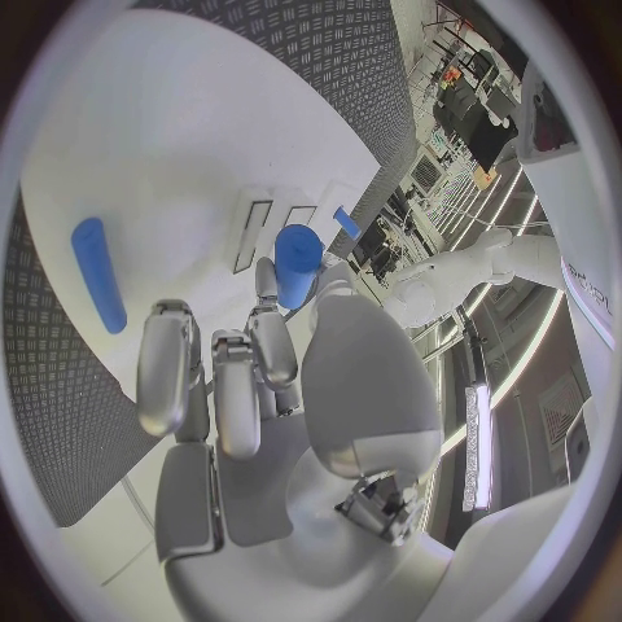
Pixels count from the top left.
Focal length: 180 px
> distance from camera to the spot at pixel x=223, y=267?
around 13.5 centimetres
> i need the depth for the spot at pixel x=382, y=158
around 24.9 centimetres
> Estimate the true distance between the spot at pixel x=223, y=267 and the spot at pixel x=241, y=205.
around 5.0 centimetres
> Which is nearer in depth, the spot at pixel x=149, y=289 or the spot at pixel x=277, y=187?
the spot at pixel x=149, y=289
